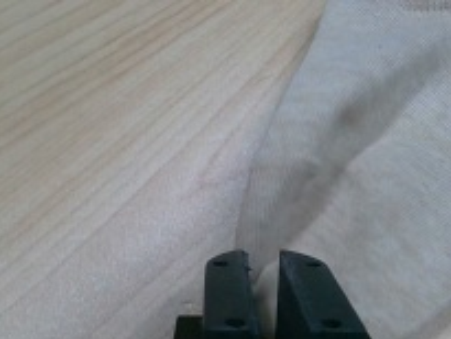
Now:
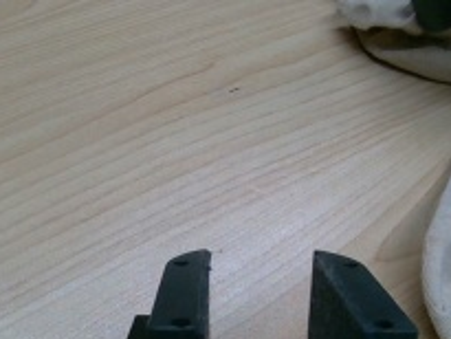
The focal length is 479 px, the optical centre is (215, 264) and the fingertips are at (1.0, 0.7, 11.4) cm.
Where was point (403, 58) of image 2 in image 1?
out of view
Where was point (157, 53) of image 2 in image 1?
out of view
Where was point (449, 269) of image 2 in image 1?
[291, 199]
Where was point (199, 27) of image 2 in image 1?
out of view
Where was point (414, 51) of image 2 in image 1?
out of view
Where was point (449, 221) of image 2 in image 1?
[292, 130]
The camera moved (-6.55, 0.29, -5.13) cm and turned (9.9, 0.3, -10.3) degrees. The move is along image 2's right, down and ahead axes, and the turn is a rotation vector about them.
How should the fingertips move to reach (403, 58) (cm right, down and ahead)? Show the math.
Match in image 1: out of view, so can't triangulate
Estimated depth ≈ 25.0 cm
Right of the camera ≈ 9.9 cm
Down from the camera ≈ -10.9 cm
Offset = (right, down, depth) - fingertips = (9.9, -10.9, 25.0) - (1.0, 0.7, 11.4) = (8.9, -11.6, 13.6) cm
Is that point where the fingertips would close? no
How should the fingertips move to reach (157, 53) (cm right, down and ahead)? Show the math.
Match in image 1: out of view, so can't triangulate
Estimated depth ≈ 23.8 cm
Right of the camera = (x - centre x) × depth / focal length = (157 - 215) × 23.8 / 479 = -2.9 cm
Down from the camera = (y - centre y) × depth / focal length = (53 - 264) × 23.8 / 479 = -10.5 cm
Offset = (right, down, depth) - fingertips = (-2.9, -10.5, 23.8) - (1.0, 0.7, 11.4) = (-3.9, -11.2, 12.4) cm
Is that point where the fingertips would close? no
